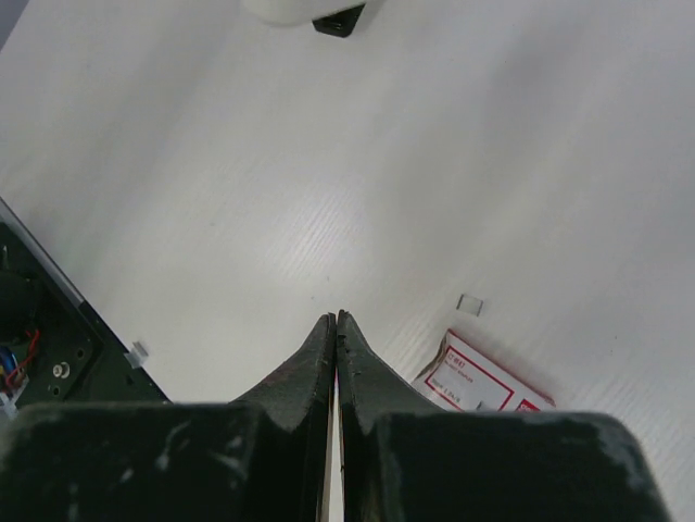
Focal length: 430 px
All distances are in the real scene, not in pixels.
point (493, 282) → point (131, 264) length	28.5 centimetres
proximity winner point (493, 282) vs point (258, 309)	point (493, 282)
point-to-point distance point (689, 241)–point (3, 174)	57.8 centimetres
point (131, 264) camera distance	35.3 centimetres
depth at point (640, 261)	22.2 centimetres
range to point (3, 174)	43.4 centimetres
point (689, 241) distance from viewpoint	21.5 centimetres
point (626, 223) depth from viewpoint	22.6 centimetres
